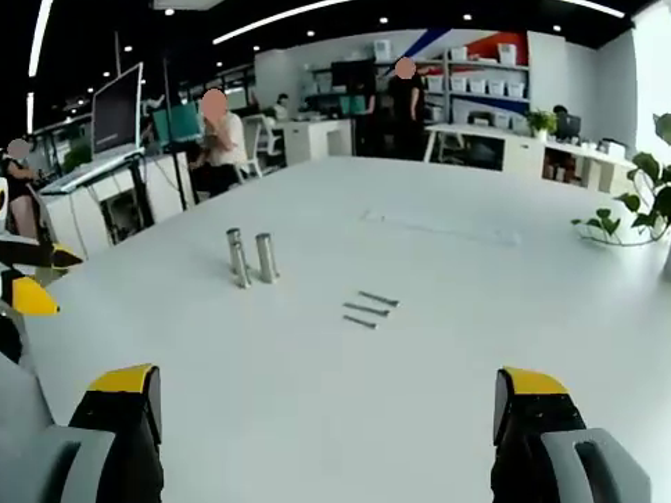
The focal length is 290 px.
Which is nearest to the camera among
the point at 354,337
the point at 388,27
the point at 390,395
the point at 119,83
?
the point at 390,395

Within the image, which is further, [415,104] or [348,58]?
[348,58]

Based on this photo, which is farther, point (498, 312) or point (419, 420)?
point (498, 312)

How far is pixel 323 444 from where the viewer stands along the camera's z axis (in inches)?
7.30

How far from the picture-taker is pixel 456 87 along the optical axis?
4.097 meters

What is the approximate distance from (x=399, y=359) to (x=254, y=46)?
6544mm

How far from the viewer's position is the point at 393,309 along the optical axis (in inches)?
12.77

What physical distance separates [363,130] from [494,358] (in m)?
4.139

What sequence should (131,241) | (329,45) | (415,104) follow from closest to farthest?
(131,241), (415,104), (329,45)

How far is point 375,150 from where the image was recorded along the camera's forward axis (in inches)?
157.42

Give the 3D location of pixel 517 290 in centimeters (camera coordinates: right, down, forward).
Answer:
(24.0, 5.2, 33.3)

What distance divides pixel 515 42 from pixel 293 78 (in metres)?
4.358

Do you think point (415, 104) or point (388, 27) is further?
point (388, 27)

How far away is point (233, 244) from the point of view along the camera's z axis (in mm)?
384

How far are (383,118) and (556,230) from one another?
148.95 inches

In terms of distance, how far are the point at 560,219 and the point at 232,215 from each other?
0.754 m

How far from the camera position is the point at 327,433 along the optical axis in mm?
195

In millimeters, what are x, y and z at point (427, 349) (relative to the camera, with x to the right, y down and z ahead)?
(90, 95, 266)

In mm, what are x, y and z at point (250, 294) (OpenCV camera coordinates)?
(-107, 55, 360)

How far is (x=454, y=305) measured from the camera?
0.321m

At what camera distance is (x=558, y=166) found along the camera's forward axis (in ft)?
8.863

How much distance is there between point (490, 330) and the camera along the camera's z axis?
0.912ft

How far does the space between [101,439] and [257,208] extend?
0.634 meters
